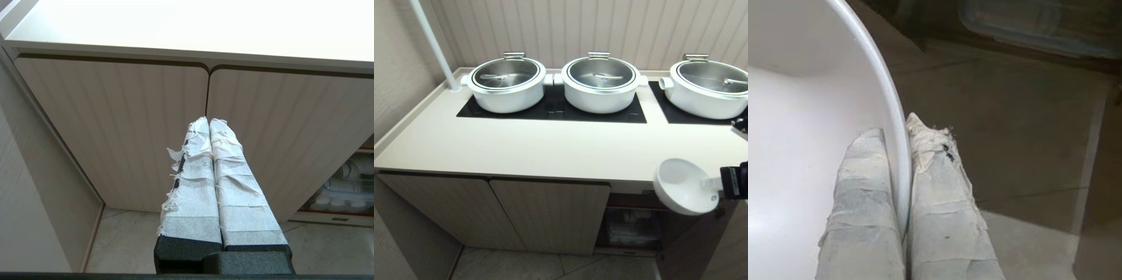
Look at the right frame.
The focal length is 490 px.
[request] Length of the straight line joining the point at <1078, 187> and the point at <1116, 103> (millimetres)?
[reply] I'd say 231 mm.
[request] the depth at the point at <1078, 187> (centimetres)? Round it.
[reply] 118 cm, roughly.
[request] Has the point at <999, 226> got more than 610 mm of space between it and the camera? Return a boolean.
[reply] True
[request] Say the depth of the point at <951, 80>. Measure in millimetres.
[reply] Somewhere near 1204 mm.
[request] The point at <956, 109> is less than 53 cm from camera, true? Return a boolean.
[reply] False
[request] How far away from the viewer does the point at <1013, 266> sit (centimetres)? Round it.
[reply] 121 cm.
